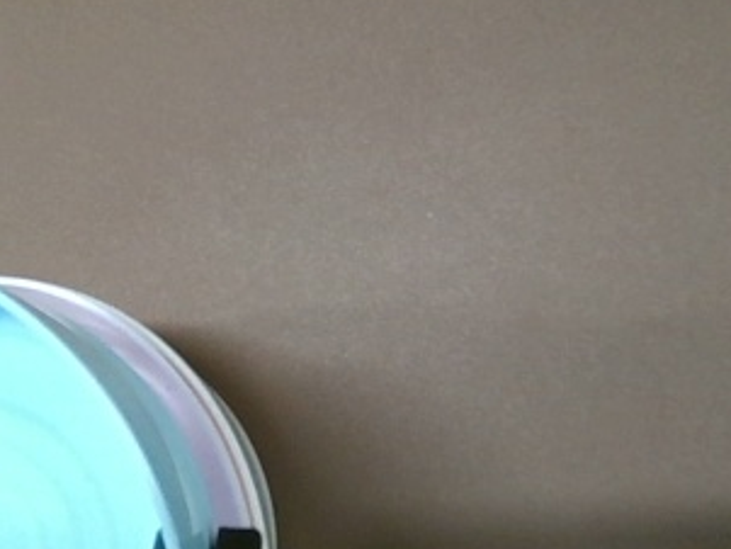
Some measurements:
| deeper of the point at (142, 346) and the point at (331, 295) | the point at (331, 295) |
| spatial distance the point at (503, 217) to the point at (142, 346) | 94 mm |
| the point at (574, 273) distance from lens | 224 mm |
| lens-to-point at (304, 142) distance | 240 mm |
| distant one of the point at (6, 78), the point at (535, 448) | the point at (6, 78) |
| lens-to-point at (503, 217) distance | 229 mm |
